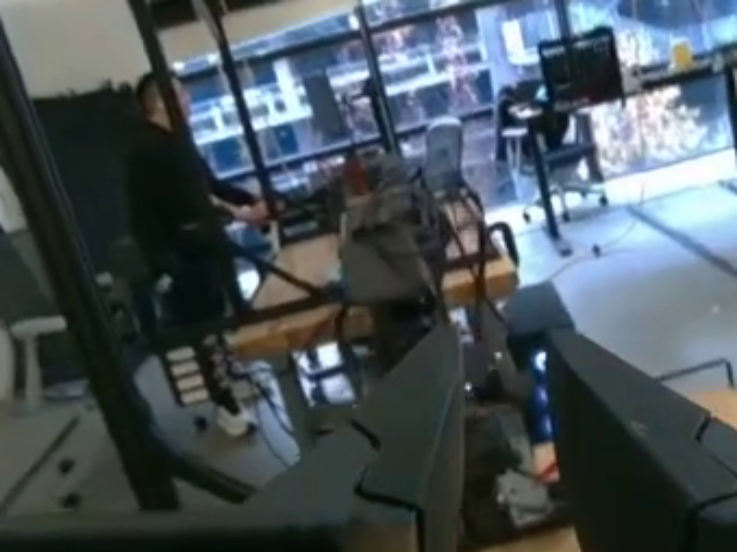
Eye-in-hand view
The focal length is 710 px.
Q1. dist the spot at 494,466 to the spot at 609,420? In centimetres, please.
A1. 83.2 centimetres

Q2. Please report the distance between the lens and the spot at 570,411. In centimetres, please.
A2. 9.3 centimetres

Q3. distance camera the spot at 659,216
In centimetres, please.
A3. 458.8 centimetres

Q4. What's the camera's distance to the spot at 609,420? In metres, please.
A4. 0.078 metres

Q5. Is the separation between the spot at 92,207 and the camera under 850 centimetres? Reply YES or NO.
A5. YES

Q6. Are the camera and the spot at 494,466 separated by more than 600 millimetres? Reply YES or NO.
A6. YES

